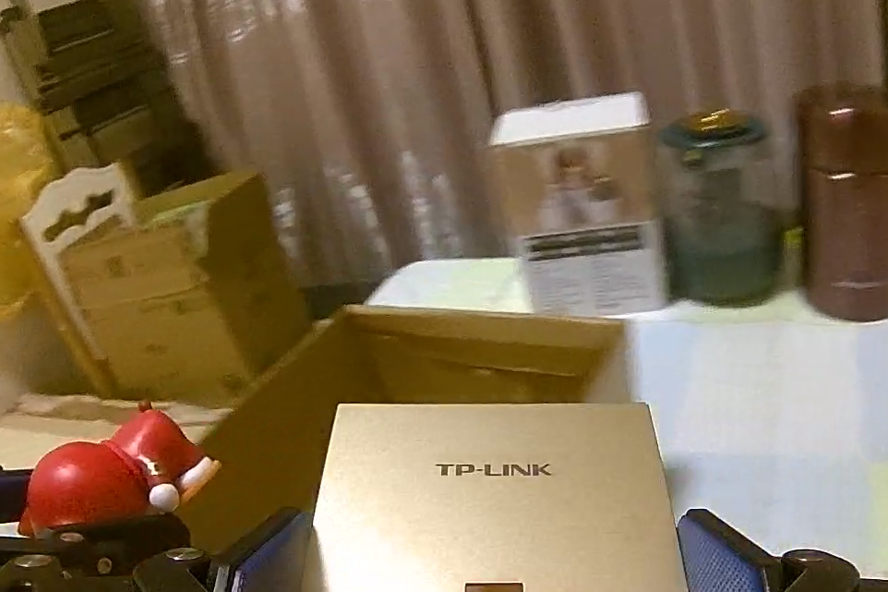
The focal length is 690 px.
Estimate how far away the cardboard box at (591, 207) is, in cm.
61.6
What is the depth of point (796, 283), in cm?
62.8
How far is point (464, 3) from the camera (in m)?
1.39
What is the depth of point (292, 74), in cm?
163.0
